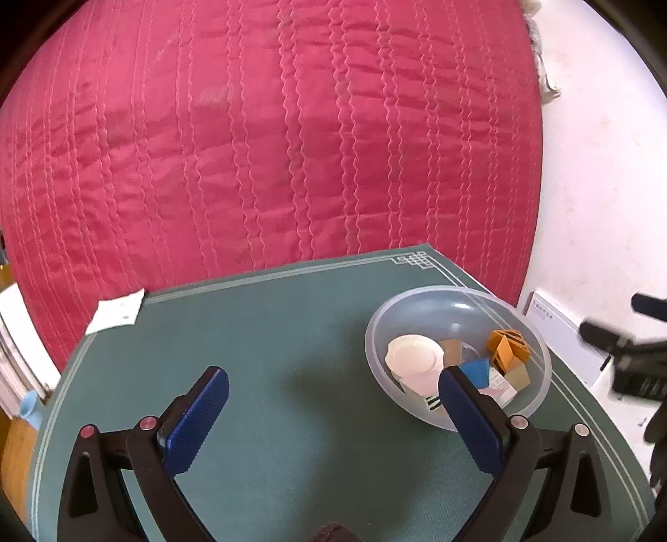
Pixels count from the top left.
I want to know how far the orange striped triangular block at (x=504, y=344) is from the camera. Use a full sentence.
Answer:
From where the picture was taken, the orange striped triangular block at (x=504, y=344) is about 0.233 m away.
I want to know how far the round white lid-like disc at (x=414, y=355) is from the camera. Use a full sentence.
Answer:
From where the picture was taken, the round white lid-like disc at (x=414, y=355) is about 0.258 m away.
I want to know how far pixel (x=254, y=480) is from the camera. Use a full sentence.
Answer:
From where the picture was taken, pixel (x=254, y=480) is about 0.170 m away.
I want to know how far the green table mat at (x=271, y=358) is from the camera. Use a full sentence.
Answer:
From where the picture was taken, the green table mat at (x=271, y=358) is about 0.300 m away.
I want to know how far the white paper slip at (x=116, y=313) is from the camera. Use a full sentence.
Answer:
From where the picture was taken, the white paper slip at (x=116, y=313) is about 0.379 m away.
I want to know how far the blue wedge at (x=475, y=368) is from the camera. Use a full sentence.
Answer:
From where the picture was taken, the blue wedge at (x=475, y=368) is about 0.216 m away.
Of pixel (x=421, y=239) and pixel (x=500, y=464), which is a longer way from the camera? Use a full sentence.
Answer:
Out of pixel (x=421, y=239) and pixel (x=500, y=464), the one further from the camera is pixel (x=421, y=239).
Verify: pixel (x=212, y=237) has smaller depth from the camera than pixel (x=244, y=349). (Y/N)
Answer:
N
